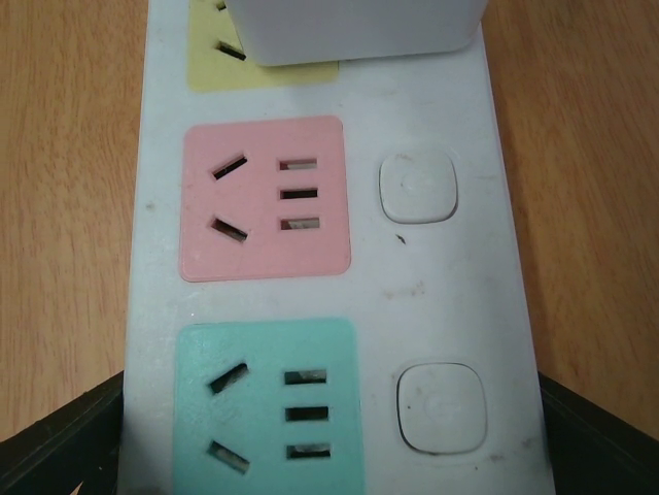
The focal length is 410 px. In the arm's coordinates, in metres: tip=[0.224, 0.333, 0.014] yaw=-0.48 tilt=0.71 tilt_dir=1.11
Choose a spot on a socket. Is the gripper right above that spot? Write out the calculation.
Socket: at (269, 420)
Where the gripper would land: (329, 388)
Error right in the image ≈ -0.010 m
Error up in the image ≈ -0.004 m
Image right, in the arm's axes = (cos(yaw), sin(yaw)) = (cos(-0.48), sin(-0.48)) = (0.887, -0.462)
Image up, in the arm's axes = (-sin(yaw), cos(yaw)) = (0.462, 0.887)
Move = error right × image right + error up × image up = -0.010 × (0.887, -0.462) + (-0.004) × (0.462, 0.887) = (-0.011, 0.001) m
Target = tip + move = (0.224, 0.333) + (-0.011, 0.001) = (0.213, 0.334) m
Distance to move = √((-0.011)² + 0.001²) = 0.011 m
Lined up (within 0.02 m)? 0.011 < 0.02, so yes
